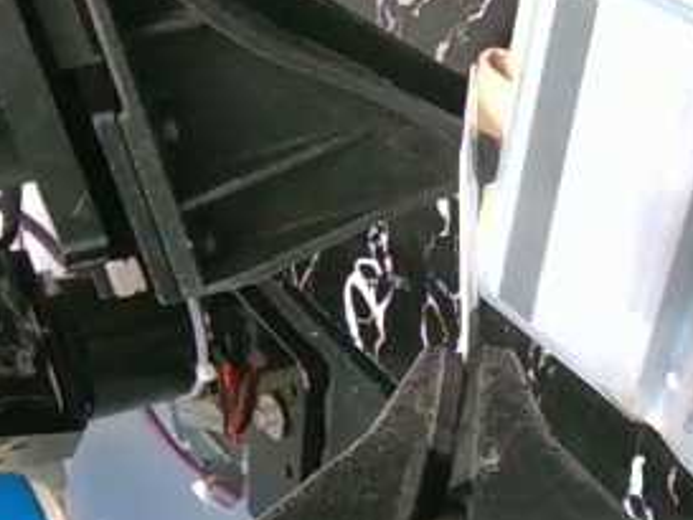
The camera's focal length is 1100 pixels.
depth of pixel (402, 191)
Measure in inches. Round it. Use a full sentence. The camera sees pixel (402, 191) at a depth of 11 inches.
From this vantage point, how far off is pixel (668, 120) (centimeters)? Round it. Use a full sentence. The camera sees pixel (668, 120) at a depth of 22 centimeters.
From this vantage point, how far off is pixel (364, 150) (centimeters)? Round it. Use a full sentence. Measured from the camera, pixel (364, 150) is 26 centimeters away.
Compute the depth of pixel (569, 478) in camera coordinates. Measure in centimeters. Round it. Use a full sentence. The estimated depth of pixel (569, 478) from the camera is 9 centimeters.
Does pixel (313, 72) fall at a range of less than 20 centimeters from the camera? no
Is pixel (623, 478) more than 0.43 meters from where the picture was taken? no
